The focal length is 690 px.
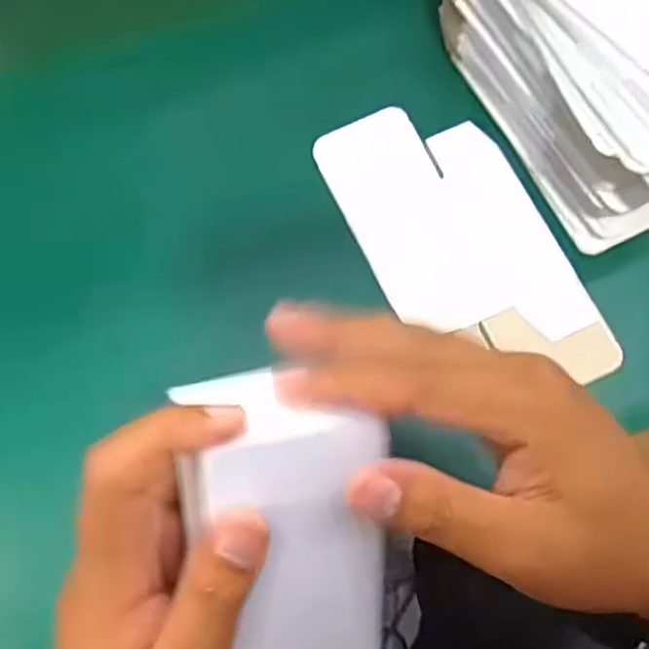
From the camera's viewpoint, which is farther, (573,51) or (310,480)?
(573,51)

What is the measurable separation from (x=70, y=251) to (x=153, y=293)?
5.6cm

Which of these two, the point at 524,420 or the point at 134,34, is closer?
the point at 524,420

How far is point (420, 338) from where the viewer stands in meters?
0.249

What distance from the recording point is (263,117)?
1.512ft

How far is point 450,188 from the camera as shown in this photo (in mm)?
414

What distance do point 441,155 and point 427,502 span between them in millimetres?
260

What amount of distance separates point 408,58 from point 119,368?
0.891ft

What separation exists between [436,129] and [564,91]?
10.3 centimetres

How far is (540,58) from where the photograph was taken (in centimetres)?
35.0

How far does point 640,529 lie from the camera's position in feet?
0.725

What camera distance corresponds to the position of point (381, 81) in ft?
1.482

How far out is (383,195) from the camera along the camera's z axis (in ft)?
1.355

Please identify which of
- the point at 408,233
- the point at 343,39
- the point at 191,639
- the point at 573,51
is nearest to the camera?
the point at 191,639

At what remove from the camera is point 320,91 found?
459mm

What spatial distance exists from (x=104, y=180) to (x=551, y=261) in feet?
0.905

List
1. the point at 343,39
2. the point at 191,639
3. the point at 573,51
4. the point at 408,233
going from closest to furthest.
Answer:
1. the point at 191,639
2. the point at 573,51
3. the point at 408,233
4. the point at 343,39

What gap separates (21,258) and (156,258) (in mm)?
80

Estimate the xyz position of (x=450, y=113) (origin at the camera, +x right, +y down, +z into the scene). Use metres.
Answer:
(0.079, -0.132, 0.432)

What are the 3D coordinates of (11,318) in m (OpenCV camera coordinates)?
(-0.185, -0.004, 0.408)

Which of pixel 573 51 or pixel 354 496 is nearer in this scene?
pixel 354 496

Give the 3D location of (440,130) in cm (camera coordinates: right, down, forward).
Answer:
(7.2, -12.1, 43.0)

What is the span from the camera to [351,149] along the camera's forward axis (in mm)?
419
